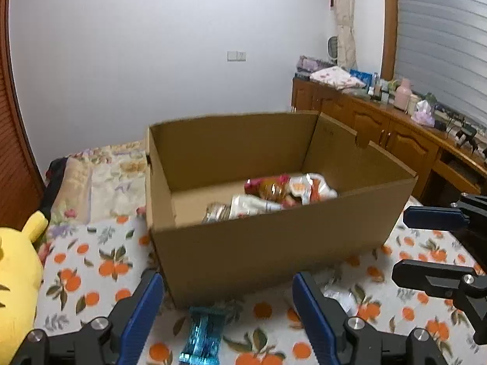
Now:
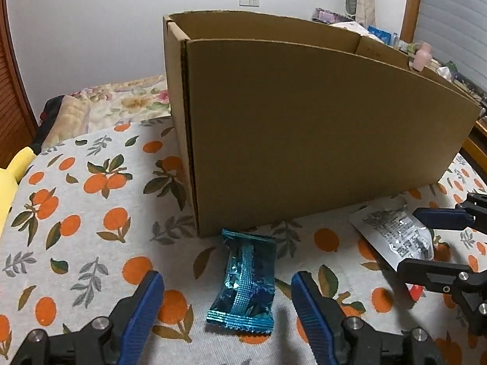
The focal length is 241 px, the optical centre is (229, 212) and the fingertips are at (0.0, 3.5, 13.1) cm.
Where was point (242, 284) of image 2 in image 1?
[198, 340]
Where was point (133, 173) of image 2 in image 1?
[133, 262]
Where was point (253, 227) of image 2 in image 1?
[212, 302]
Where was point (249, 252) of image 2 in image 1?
[204, 321]
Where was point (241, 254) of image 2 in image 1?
[199, 323]
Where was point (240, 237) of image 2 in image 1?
[201, 311]
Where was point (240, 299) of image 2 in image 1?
[197, 348]
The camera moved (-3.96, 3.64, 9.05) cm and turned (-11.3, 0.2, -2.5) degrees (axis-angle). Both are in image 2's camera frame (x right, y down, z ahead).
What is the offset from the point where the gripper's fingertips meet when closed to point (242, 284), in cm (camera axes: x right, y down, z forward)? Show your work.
Match in image 1: (198, 340)
Lens distortion: too large to triangulate
Depth by eye ≈ 12.3 cm
Right of the camera = (x − centre x) × depth ÷ focal length = (242 − 229) × 12.3 ÷ 241 = 0.7 cm
Down from the camera = (y − centre y) × depth ÷ focal length = (284 − 212) × 12.3 ÷ 241 = 3.7 cm
From the fingertips = (right, down, depth) − fingertips = (0.7, 3.7, 12.3) − (0.0, 3.5, 13.1) = (0.7, 0.2, -0.8) cm
Is that point where the fingertips would close? yes
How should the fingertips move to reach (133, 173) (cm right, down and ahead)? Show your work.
Match in image 1: (133, 262)
Lens distortion: too large to triangulate
Depth by eye ≈ 20.1 cm
Right of the camera ≈ -8.6 cm
Down from the camera ≈ -3.5 cm
From the fingertips = (right, down, depth) − fingertips = (-8.6, -3.5, 20.1) − (0.0, 3.5, 13.1) = (-8.6, -7.0, 7.0) cm
Is that point where the fingertips would close? no
